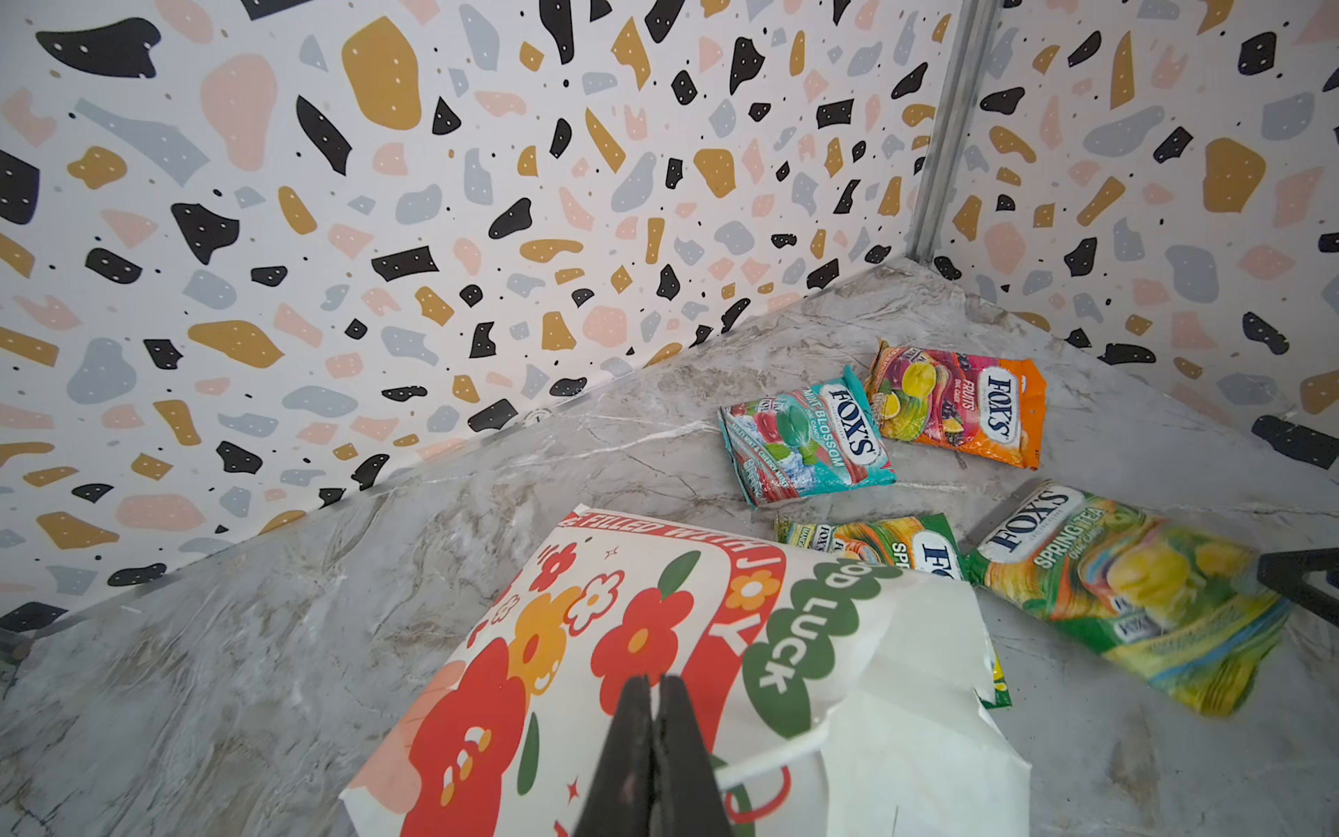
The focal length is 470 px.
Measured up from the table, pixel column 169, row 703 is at 0 mm.
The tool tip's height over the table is 279 mm.
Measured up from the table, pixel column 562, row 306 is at 100 mm.
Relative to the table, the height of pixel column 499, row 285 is 146 mm.
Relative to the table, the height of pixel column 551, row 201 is 205 mm.
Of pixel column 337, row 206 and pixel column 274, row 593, pixel column 337, row 206 is higher.
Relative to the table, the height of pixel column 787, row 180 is 146 mm.
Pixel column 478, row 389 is 42 mm above the table.
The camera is 381 mm above the table.
